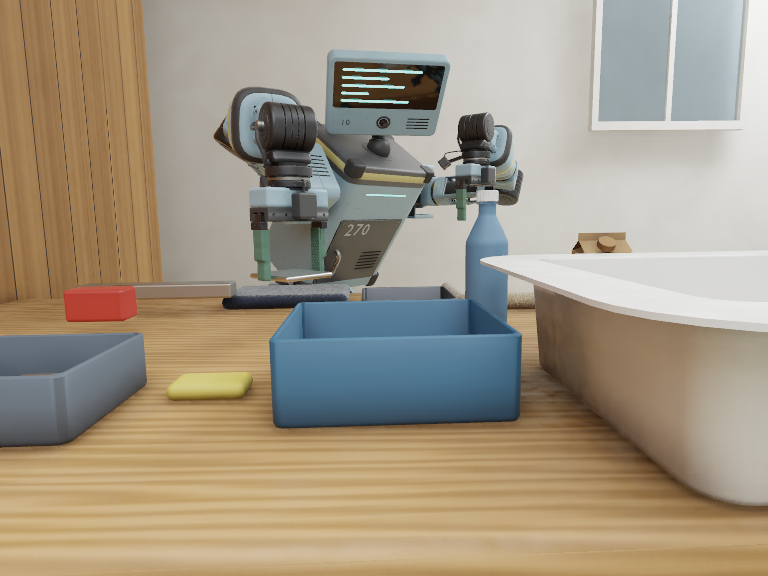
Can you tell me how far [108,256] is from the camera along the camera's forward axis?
1.640 metres

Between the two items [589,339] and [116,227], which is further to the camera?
[116,227]

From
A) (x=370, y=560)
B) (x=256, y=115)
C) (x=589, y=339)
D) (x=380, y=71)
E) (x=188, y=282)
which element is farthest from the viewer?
(x=380, y=71)

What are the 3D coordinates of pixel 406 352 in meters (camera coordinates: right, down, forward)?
(0.019, 0.055, 0.429)

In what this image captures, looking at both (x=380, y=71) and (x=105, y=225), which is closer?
(x=380, y=71)

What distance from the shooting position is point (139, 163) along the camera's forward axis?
6.177 ft

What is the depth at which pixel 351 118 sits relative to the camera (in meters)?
1.345

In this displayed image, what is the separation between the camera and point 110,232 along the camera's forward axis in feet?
5.434

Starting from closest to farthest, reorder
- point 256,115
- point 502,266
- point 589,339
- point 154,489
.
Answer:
point 154,489
point 589,339
point 502,266
point 256,115

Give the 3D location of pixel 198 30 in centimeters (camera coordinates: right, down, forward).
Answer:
(-87.9, -122.1, 237.9)

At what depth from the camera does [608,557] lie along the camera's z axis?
11.29 inches

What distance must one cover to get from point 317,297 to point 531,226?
71.46 inches

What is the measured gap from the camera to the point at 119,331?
0.842m

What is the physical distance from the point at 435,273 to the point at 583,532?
7.563 feet

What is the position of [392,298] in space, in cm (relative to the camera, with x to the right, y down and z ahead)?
(1.6, 2.0, 96.9)

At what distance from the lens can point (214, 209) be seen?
8.180ft

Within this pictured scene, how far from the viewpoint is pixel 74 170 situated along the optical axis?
145.6cm

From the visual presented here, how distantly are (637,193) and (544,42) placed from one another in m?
0.889

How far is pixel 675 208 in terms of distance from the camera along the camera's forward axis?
259.0 centimetres

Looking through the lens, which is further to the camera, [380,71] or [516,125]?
[516,125]

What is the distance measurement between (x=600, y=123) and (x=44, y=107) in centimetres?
224.0

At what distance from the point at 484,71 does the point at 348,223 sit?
58.26 inches

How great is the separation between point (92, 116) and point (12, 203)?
0.493 metres
